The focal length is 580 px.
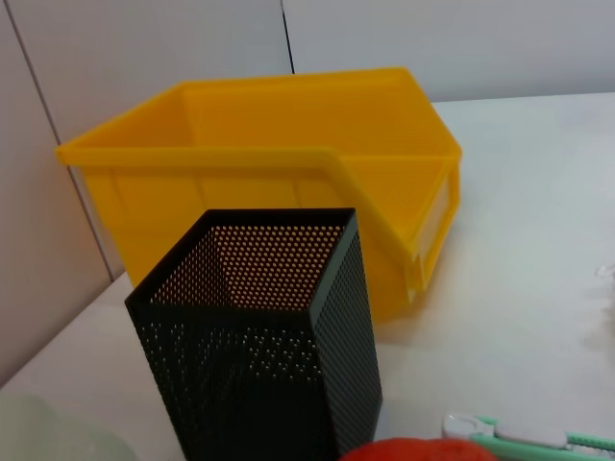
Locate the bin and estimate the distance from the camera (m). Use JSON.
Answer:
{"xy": [288, 163], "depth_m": 0.297}

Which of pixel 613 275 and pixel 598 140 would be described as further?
pixel 598 140

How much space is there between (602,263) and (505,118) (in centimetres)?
28.1

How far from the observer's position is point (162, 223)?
1.187ft

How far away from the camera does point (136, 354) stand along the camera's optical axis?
0.365 meters

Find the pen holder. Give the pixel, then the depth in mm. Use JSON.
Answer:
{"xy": [259, 346], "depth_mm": 204}

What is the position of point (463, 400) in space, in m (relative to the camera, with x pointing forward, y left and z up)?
(0.287, -0.079, -0.082)

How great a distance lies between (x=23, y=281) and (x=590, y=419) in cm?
33.4

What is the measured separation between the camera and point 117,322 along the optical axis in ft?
1.314

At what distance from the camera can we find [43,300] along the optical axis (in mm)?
397

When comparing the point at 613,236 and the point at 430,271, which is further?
the point at 613,236

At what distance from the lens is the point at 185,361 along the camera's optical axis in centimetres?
21.7

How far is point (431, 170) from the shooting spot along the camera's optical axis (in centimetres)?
40.0

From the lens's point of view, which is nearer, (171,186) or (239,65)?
(171,186)

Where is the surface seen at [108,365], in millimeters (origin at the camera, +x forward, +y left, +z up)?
(361, 118, -81)

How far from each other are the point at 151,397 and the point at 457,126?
0.430 meters

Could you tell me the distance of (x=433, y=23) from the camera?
67.2 centimetres

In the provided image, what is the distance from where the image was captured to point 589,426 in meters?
0.262
